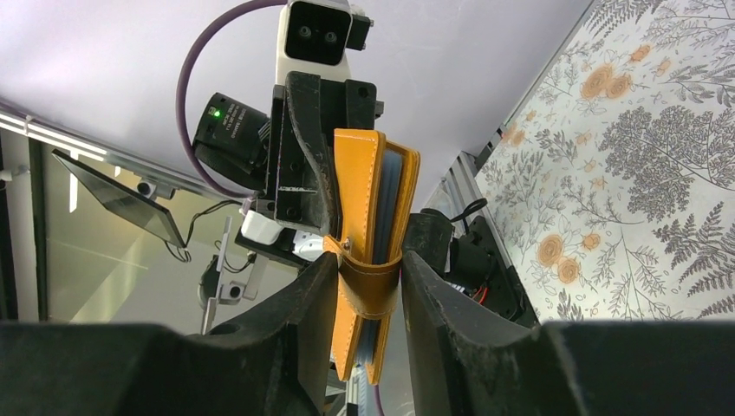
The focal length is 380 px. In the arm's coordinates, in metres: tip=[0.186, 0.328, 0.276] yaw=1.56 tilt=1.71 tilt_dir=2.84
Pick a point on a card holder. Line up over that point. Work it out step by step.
Card holder: pixel (368, 281)
Where the gripper would land: (369, 258)
Gap right in the picture ≈ -0.002 m
Gap up in the picture ≈ -0.011 m
Picture right, in the arm's axes = (cos(yaw), sin(yaw)) = (cos(1.56), sin(1.56)) = (0.011, 1.000)
Picture up, in the arm's axes = (-sin(yaw), cos(yaw)) = (-1.000, 0.011)
Move = gap right · picture right + gap up · picture up = -0.002 · (0.011, 1.000) + (-0.011) · (-1.000, 0.011) = (0.011, -0.002) m
Goal = tip + move = (0.186, 0.328) + (0.011, -0.002) = (0.197, 0.326) m
Distance to move = √(0.011² + (-0.002)²) = 0.011 m
Lined up to begin with (within 0.02 m)? 0.011 < 0.02, so yes
